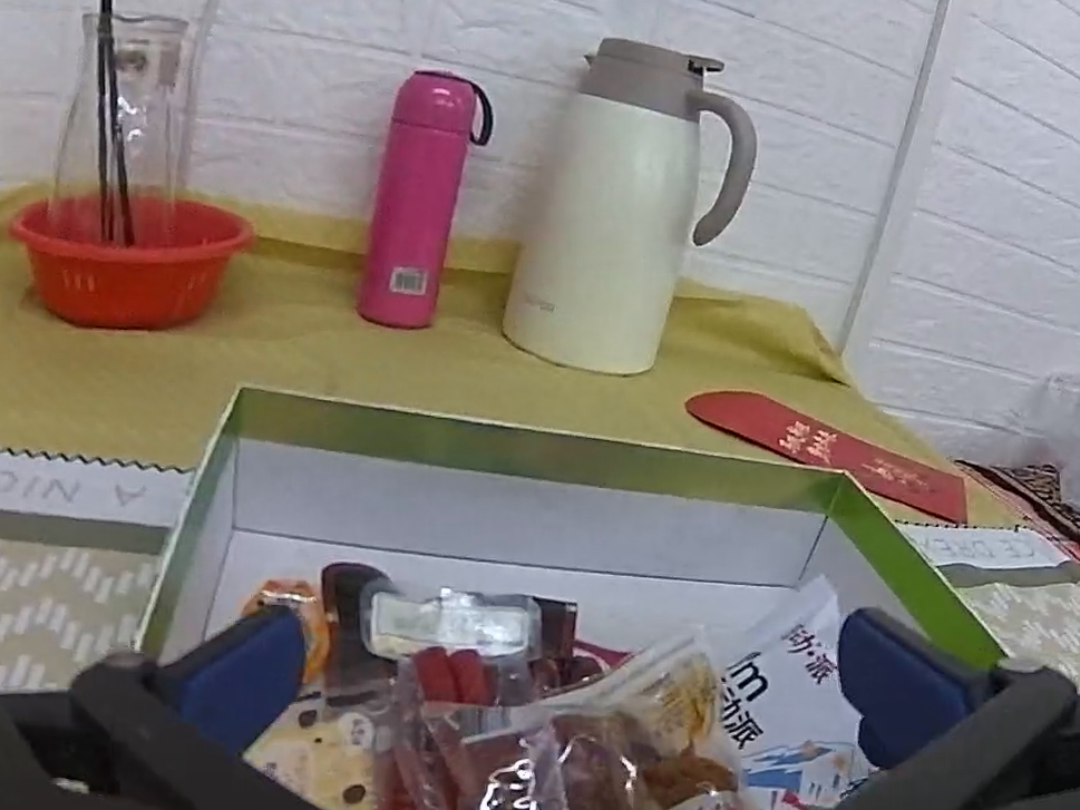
Tapping the red envelope on its right edge sends it which way, toward the centre or away from the centre of the image?
Toward the centre
To move the red envelope closer to the middle of the picture, which way would it have to go, right or left?
Left
A graduated filter darkens the photo progressively toward its top edge. Which of the red envelope or the cream thermos jug gets darkened more?
The cream thermos jug
